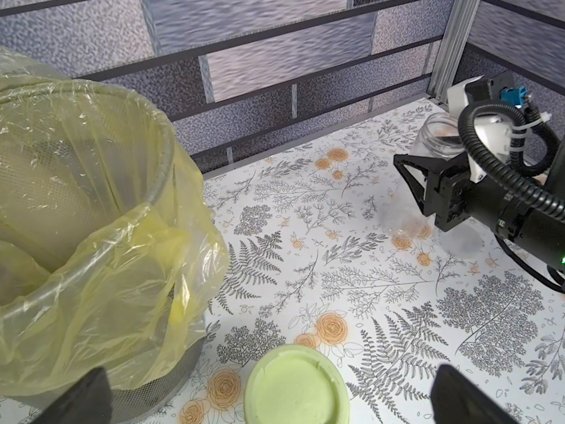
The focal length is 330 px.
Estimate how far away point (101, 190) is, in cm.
36.8
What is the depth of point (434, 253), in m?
0.49
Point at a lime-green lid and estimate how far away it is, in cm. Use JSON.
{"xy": [296, 399], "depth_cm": 25.0}
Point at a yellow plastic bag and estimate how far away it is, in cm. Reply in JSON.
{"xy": [11, 251], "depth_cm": 31.7}
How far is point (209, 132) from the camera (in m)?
0.61
